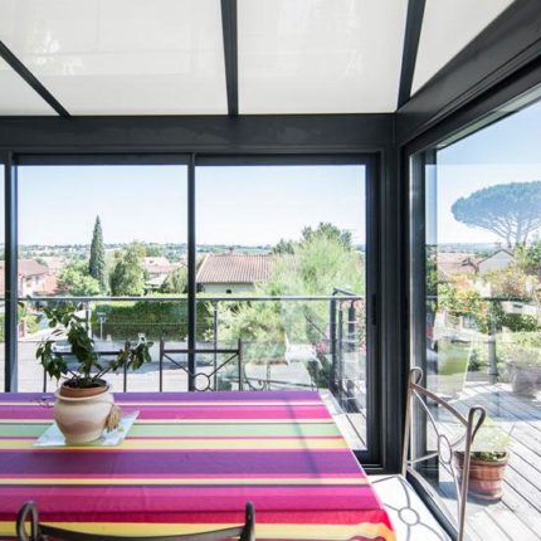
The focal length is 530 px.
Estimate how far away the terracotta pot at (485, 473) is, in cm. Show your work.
Endpoints: (457, 459), (508, 459)
Real size: about 21.2 cm
Size in pixels = 508 - 457 = 51 px
Distance = focal length * real size / size in pixels = 530 * 21.2 / 51 = 220.3 cm
